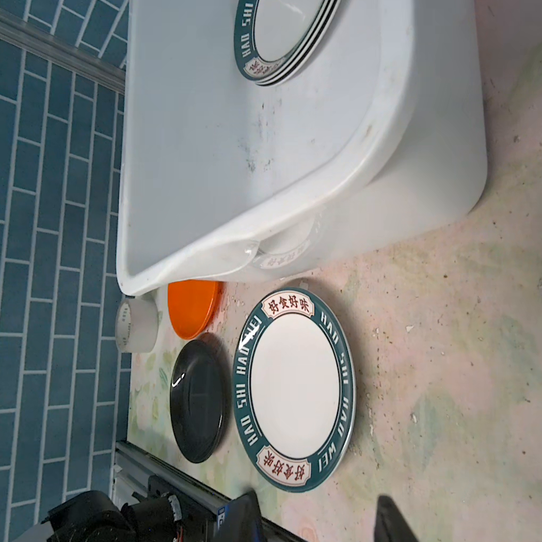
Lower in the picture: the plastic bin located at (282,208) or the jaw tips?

The jaw tips.

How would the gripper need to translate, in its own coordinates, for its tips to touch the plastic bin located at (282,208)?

8mm left; 51mm up; 106mm forward.

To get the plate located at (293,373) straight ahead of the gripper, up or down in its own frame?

Down.

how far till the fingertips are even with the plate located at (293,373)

Around 238mm.

